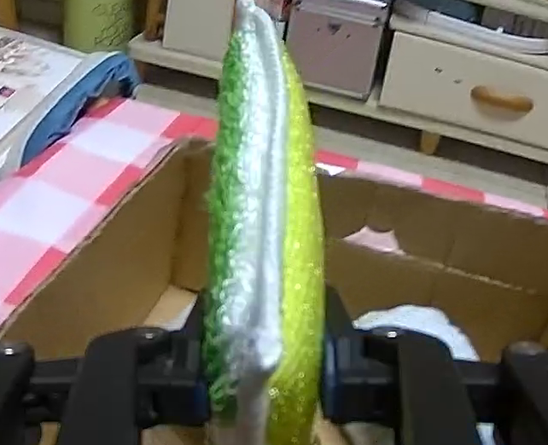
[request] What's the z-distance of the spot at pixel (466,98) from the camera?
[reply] around 135.4 cm
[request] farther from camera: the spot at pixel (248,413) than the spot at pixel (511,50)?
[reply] no
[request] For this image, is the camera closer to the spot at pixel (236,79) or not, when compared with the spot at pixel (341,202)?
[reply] yes
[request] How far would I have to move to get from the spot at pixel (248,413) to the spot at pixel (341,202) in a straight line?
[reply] around 21.5 cm
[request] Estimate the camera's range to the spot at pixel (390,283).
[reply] around 32.5 cm
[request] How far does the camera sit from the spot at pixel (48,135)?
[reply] around 47.8 cm
